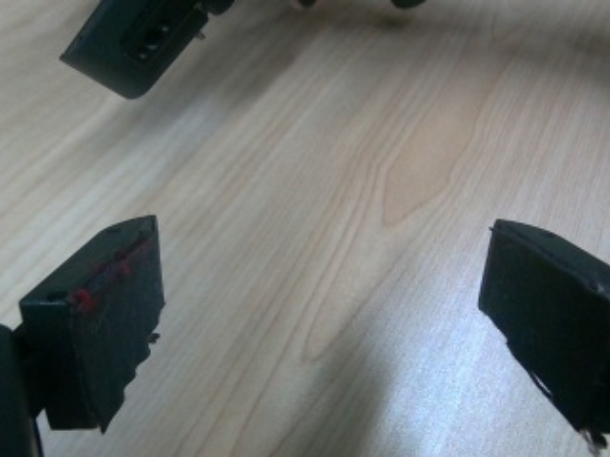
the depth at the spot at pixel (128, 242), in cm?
8.2 centimeters
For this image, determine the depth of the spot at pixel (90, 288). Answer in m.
0.065 meters
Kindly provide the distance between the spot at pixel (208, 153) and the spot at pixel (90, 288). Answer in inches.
4.3 inches
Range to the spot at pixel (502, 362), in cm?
13.7 centimeters
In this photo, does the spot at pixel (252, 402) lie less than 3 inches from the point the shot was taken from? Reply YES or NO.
NO
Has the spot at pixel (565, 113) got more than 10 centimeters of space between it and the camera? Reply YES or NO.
YES
